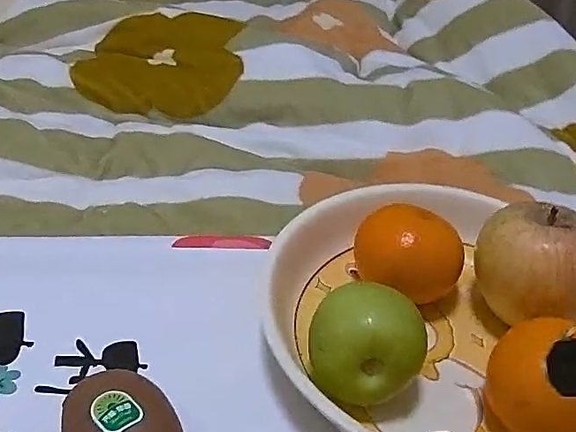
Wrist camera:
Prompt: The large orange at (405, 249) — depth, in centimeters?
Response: About 32.3 centimeters from the camera.

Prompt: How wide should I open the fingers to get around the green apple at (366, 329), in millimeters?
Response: Probably around 52 millimeters.

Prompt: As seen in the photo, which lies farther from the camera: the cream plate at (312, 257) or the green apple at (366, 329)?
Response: The cream plate is farther.

